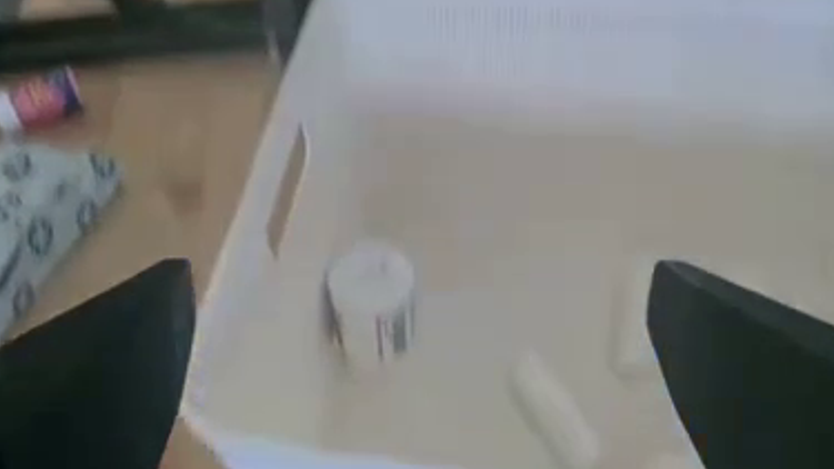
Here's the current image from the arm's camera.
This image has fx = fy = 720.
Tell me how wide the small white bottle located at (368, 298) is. About 5.1 centimeters
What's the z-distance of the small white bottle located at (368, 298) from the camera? About 41.8 centimeters
